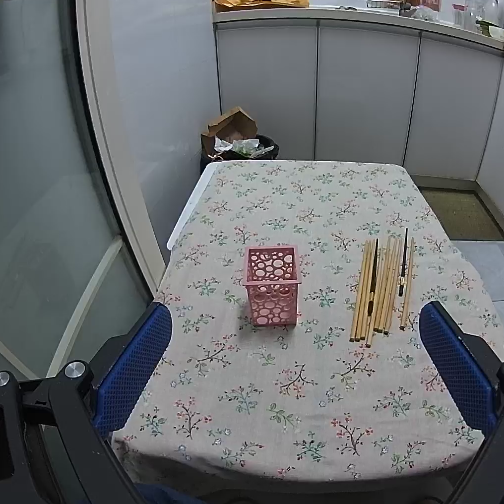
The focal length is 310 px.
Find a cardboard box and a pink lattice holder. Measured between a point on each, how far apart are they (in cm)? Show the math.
Cardboard box: pixel (235, 124), depth ≈ 111.0 cm
Pink lattice holder: pixel (271, 267), depth ≈ 45.9 cm
Difference across the image ≈ 48.1 cm
Depth difference = 111.0 - 45.9 = 65.1 cm
Distance = √(difference across the image² + depth difference²) = √(48.1² + 65.1²) = 80.9 cm
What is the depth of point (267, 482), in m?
0.263
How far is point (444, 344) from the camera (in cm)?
8.9
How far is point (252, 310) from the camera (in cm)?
42.8
